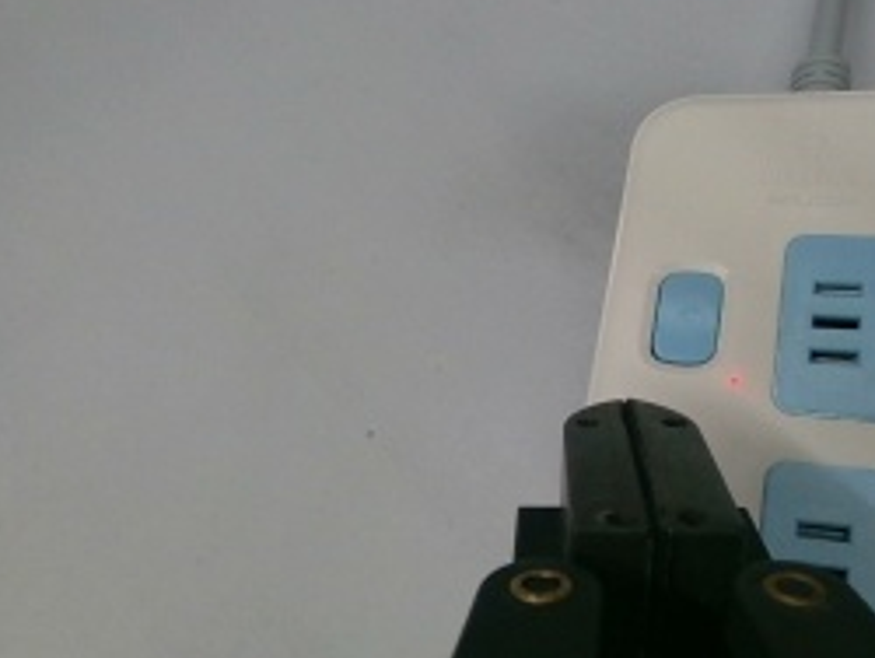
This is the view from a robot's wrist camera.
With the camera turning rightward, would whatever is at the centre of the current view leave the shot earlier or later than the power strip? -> Earlier.
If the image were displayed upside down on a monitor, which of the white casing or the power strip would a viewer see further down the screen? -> The white casing.
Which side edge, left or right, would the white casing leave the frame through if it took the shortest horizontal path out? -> Right.
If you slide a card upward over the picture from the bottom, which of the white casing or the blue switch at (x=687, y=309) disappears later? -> The white casing.
